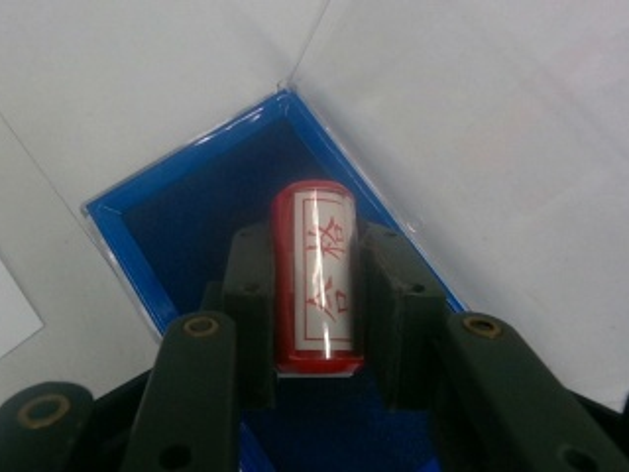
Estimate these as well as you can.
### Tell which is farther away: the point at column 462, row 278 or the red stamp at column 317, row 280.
The point at column 462, row 278

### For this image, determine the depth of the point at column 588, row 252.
165 mm

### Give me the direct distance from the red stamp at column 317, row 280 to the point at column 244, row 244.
18 mm

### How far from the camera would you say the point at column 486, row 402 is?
57 mm

